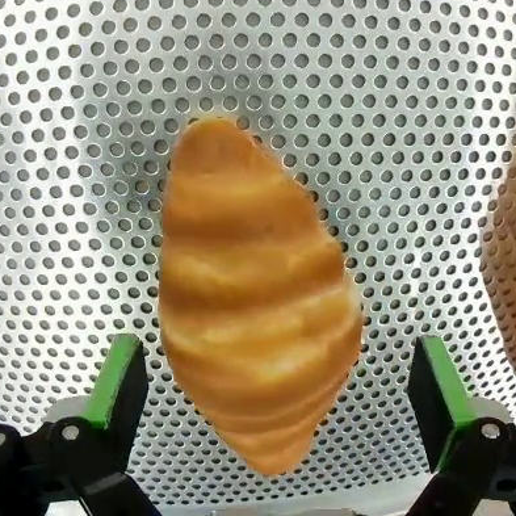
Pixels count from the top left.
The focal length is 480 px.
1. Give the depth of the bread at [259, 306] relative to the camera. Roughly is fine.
The camera is 14 cm from the bread at [259, 306].
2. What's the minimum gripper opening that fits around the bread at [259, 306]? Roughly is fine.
Close to 6 cm.
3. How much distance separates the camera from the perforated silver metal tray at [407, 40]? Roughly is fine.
It's about 16 cm away.
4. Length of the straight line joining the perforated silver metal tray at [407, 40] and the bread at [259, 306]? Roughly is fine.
Roughly 10 cm in a straight line.
